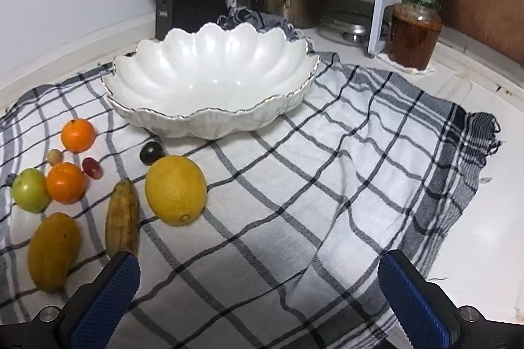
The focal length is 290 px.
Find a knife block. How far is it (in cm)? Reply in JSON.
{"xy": [190, 2], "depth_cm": 54.2}
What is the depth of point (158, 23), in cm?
57.9
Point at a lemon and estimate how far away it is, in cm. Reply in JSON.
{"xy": [174, 182], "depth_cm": 23.0}
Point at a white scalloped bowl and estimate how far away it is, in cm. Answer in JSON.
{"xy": [211, 82], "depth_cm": 43.6}
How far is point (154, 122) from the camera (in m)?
0.278
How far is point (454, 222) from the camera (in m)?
0.239
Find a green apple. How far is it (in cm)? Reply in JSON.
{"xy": [31, 197], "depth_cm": 23.9}
